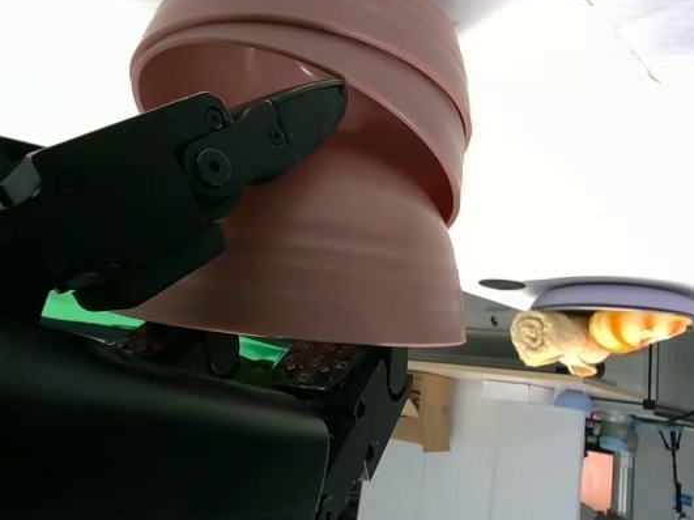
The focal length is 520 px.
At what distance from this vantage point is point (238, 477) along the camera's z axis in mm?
79

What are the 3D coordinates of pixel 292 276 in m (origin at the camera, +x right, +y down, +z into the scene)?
(-0.014, 0.004, 0.130)

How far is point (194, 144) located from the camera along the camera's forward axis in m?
0.10

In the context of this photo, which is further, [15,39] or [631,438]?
[631,438]

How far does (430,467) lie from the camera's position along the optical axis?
224.2cm

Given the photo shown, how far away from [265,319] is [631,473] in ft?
7.89

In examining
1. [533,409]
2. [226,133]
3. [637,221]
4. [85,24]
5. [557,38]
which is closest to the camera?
[226,133]

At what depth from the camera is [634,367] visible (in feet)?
5.74

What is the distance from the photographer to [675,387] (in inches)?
69.08

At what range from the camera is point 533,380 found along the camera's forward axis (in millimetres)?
1757

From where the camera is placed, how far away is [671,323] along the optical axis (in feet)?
1.76

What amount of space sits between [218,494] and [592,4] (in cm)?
20.9

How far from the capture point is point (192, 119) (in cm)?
9.8

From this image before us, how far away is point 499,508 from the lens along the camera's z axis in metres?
2.01

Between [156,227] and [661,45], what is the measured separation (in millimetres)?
217

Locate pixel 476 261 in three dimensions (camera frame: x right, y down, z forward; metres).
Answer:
(0.139, 0.002, 0.557)

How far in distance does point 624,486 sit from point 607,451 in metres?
0.14

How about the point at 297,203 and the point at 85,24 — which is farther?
the point at 85,24

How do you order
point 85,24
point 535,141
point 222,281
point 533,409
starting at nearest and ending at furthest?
1. point 222,281
2. point 85,24
3. point 535,141
4. point 533,409

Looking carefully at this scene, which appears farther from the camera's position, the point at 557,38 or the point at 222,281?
the point at 557,38

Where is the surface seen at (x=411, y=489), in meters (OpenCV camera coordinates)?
(0.289, 1.036, 2.282)

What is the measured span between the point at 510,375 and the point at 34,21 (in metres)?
1.72
